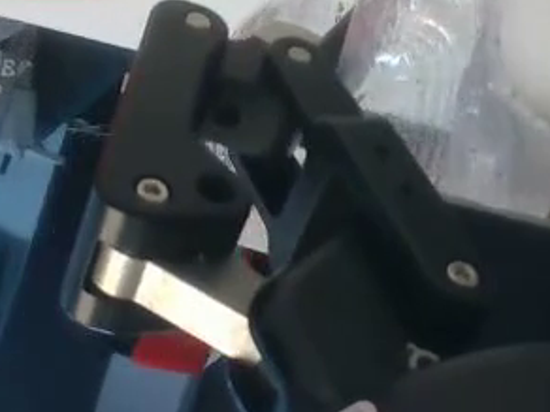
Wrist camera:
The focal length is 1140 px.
What is the distance between the camera and the point at (x=19, y=226) in metres? Roughly is fine. Just the number. -> 5.0
depth from camera for the point at (x=46, y=136)
Give it in metres. Roughly is fine. Just the number. -> 2.3
Could you tell me how far apart the point at (x=19, y=226) and the point at (x=46, y=136) really are in metres? Roughly is fine. Just the number. -> 2.9
Please report the distance between the lens and the point at (x=179, y=386). Give it in metres. Roughly is fine. Just the number. -> 5.1
From this vantage point, how far off is the point at (x=36, y=189) in metres? Roughly is fine. Just the number. -> 5.1
how far away is the point at (x=68, y=388) from the camera in this shot
Give it in metres. Roughly is fine. Just the number. -> 5.1
Can you tell if the point at (x=8, y=245) is more than 2 metres away from the camera? -> Yes.
Please tell me the depth of the point at (x=10, y=311) as seen from the camera. Give it in metres. Roughly is fine. Just the number. -> 5.0
